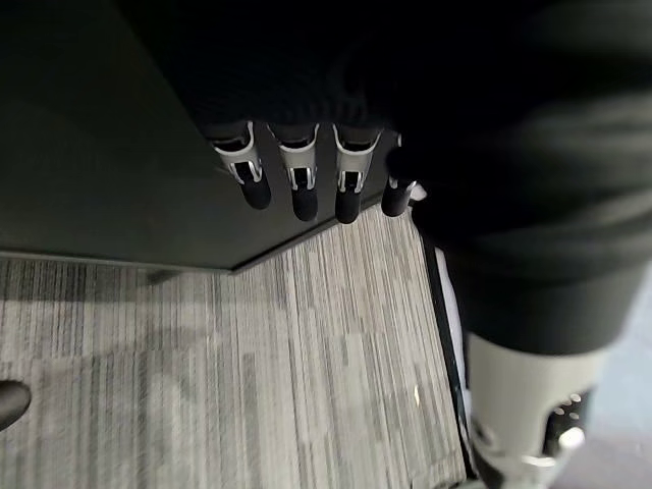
**Question:** How far does the camera sit from the point at (390,188), in cm?
**Answer:** 15cm.

**Question:** How far does the camera sit from the point at (173,369), in cm?
**Answer:** 61cm.

**Question:** How far does the camera sit from the point at (303,108), in cm?
**Answer:** 8cm.

**Question:** How far does the camera sit from the point at (146,433), in cm?
**Answer:** 55cm.

